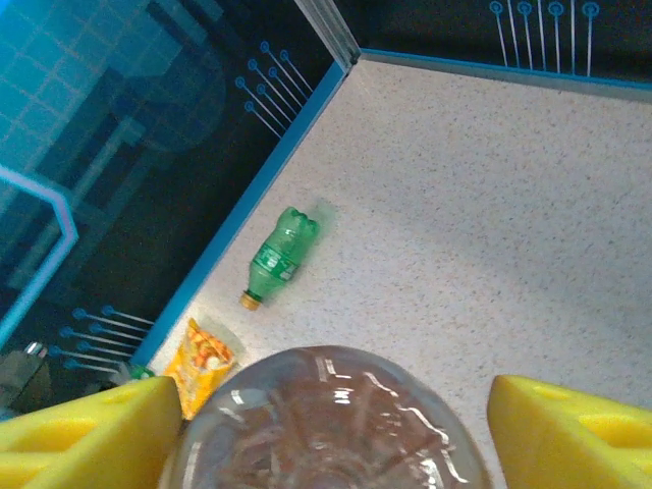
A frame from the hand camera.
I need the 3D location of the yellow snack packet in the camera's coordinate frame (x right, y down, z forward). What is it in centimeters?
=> (-18.4, 16.2, 59.4)
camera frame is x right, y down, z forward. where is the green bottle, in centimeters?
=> (-6.9, 1.7, 56.7)
